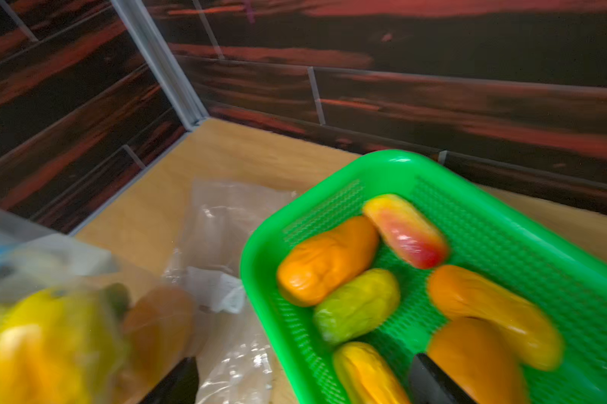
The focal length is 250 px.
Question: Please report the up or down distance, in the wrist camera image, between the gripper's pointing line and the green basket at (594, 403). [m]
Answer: 0.144 meters down.

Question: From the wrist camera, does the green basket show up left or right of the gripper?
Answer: Right.

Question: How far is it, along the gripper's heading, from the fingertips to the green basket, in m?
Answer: 0.073 meters.

